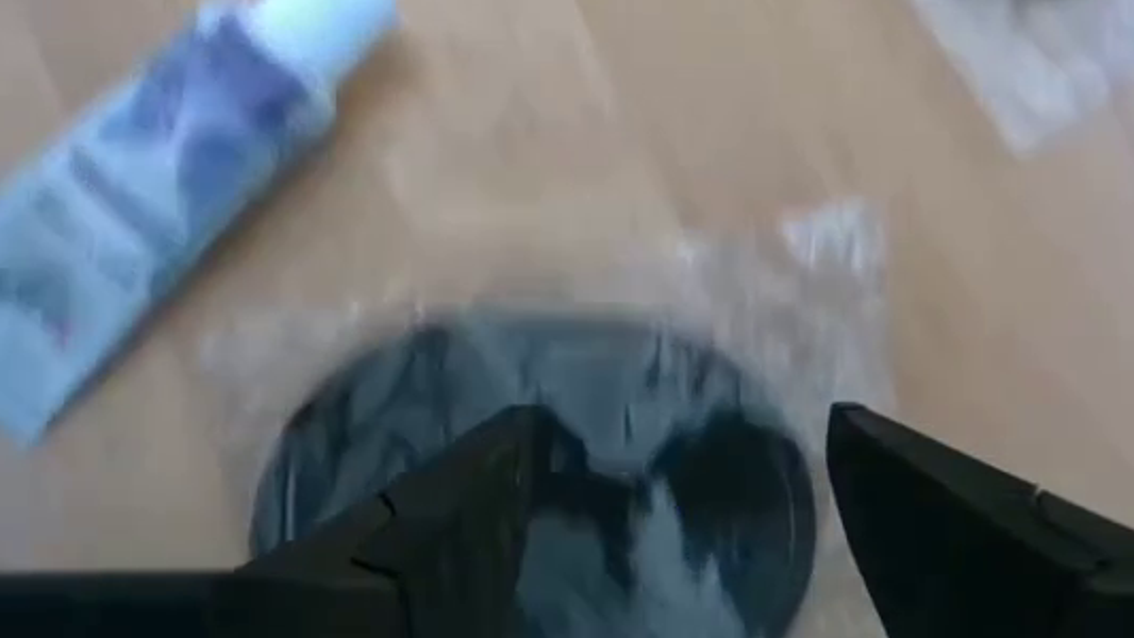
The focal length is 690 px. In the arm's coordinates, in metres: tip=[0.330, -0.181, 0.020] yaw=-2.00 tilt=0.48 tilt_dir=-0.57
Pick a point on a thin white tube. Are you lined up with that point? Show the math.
Thin white tube: at (130, 196)
Where the gripper would land: (665, 428)
Error right in the picture ≈ -0.087 m
Error up in the picture ≈ 0.037 m
Picture right, in the arm's axes = (cos(yaw), sin(yaw)) = (cos(-2.00), sin(-2.00)) = (-0.416, -0.909)
Picture up, in the arm's axes = (-sin(yaw), cos(yaw)) = (0.909, -0.416)
Move = error right · picture right + error up · picture up = -0.087 · (-0.416, -0.909) + 0.037 · (0.909, -0.416) = (0.070, 0.064) m
Goal = tip + move = (0.330, -0.181) + (0.070, 0.064) = (0.400, -0.117) m
Length of the move = √(0.070² + 0.064²) = 0.095 m
Lined up (within 0.02 m)? 0.095 ≥ 0.02, so no
